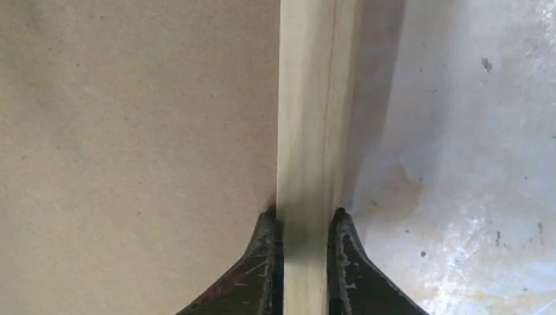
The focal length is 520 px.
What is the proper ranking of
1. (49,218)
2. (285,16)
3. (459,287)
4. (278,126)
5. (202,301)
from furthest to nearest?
(49,218) → (459,287) → (278,126) → (285,16) → (202,301)

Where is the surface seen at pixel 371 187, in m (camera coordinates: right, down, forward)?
(0.026, 0.008, 0.143)

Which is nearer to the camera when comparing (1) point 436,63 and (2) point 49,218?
(1) point 436,63

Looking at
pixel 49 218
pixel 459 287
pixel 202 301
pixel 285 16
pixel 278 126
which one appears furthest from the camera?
pixel 49 218

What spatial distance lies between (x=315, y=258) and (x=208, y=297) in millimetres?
54

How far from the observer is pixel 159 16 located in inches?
5.03

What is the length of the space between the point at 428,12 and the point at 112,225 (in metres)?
0.127

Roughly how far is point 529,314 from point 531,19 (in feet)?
0.324

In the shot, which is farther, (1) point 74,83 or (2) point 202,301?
(1) point 74,83

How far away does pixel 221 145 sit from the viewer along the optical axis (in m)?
0.146

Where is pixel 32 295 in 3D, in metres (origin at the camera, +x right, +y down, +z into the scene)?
(-0.100, 0.056, 0.219)

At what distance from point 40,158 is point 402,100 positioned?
113 millimetres

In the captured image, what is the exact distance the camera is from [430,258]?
0.503 feet

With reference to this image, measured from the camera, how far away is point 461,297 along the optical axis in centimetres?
16.0

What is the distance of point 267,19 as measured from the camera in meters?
0.119

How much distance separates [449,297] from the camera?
16.2 cm

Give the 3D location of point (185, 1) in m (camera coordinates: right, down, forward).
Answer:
(-0.022, -0.037, 0.123)

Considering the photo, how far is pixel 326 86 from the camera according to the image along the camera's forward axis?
0.121 m

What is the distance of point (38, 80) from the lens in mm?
148

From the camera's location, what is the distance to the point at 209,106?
0.139 meters

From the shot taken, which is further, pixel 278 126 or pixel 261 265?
pixel 278 126

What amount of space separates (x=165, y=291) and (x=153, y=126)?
0.077m

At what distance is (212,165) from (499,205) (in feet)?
0.267
